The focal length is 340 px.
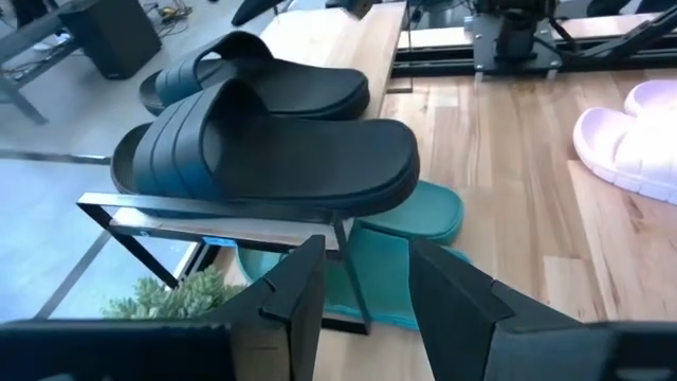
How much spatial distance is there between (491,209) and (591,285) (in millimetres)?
117

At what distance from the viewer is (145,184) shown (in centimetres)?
22.9

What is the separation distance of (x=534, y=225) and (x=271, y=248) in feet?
0.930

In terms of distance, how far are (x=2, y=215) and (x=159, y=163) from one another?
296.1 cm

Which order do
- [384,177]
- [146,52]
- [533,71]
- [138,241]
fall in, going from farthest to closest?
[146,52] > [533,71] > [138,241] > [384,177]

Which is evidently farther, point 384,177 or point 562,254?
point 562,254

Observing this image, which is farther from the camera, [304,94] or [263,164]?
[304,94]

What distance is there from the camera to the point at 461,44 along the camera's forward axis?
2.059 ft

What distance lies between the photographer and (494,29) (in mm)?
623

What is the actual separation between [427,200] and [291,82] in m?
0.189

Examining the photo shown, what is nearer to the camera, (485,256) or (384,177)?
(384,177)

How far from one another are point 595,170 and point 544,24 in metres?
0.295

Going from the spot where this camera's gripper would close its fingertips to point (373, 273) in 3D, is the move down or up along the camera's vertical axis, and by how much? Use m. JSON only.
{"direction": "down", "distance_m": 0.058}

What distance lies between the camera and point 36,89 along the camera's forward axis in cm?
356.4

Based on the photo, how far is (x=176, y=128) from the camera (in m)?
0.229

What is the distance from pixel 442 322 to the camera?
7.8 centimetres

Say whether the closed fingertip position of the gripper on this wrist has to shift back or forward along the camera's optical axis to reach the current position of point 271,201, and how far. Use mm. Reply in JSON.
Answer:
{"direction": "forward", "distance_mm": 108}

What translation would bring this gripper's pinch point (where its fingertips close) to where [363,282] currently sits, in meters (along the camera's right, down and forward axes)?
(0.011, 0.065, 0.217)

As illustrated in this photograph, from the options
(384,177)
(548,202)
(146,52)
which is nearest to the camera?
(384,177)

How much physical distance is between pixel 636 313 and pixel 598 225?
93 mm

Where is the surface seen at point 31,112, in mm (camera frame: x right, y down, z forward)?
(-2929, -762, 3202)

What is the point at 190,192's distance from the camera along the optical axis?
0.724 feet

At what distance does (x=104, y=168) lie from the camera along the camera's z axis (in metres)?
2.441

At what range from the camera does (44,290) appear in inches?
69.16

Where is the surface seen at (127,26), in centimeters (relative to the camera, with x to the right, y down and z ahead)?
(-200.9, -156.4, 318.5)

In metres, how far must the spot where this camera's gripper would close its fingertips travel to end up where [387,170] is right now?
0.111

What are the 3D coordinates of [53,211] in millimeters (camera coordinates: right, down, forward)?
(-1875, 116, 2206)
